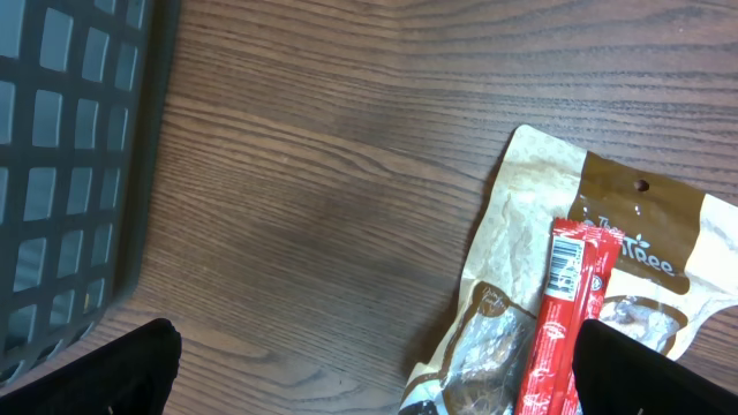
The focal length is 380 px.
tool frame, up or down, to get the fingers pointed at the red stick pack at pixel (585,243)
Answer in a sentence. In the gripper's frame, the vertical direction toward the red stick pack at pixel (585,243) is down.
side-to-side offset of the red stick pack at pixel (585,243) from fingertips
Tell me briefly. About 11.6 centimeters right, I think.
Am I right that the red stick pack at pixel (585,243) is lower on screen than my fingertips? No.
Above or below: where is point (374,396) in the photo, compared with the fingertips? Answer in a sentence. Point (374,396) appears below the fingertips in the photo.
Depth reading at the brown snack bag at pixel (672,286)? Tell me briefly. Close to 20.5 centimeters.
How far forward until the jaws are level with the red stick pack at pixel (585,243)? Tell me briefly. Around 10.1 centimeters to go.
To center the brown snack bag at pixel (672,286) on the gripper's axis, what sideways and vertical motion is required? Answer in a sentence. Move the gripper 16.8 centimeters right and 5.7 centimeters down.
